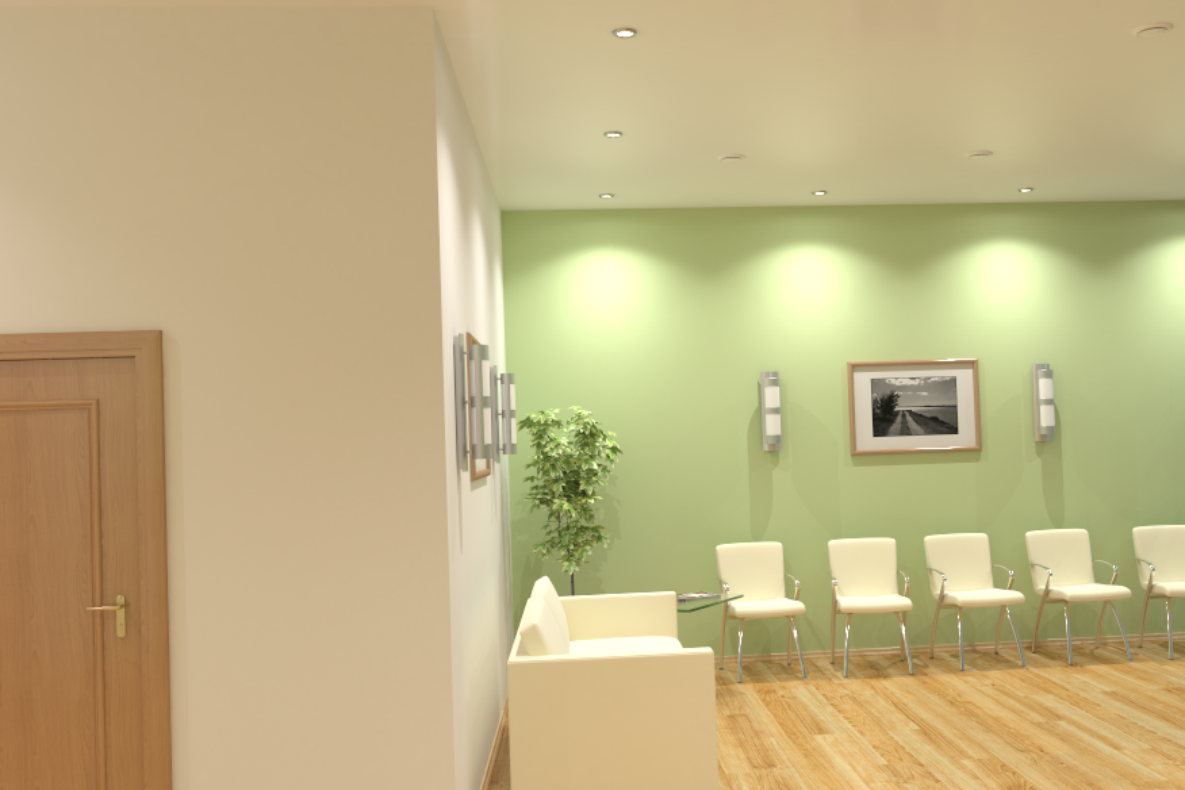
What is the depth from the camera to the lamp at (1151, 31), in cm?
519.9
